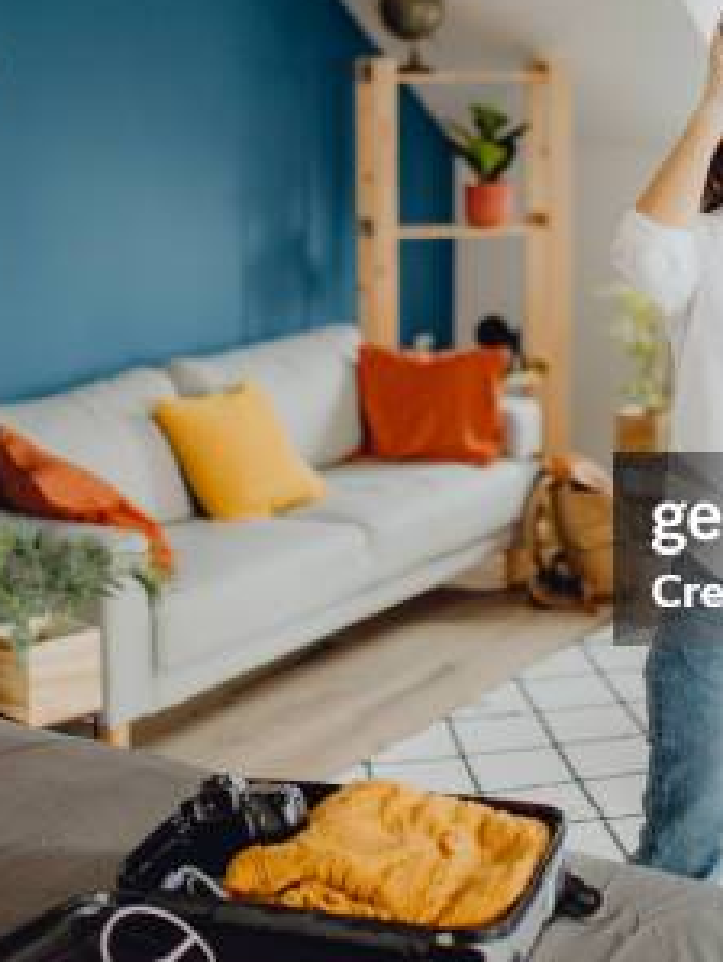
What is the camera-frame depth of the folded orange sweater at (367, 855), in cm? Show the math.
Edges: (234, 855), (523, 896)
Physical size across the line of sight ~ 32.8 cm
Size in pixels = sqrt((523 - 234)**2 + (896 - 855)**2) = 292 px
Focal length ~ 1830 px
Distance from the camera = focal length * physical size / size in pixels = 1830 * 32.8 / 292 = 205.6 cm
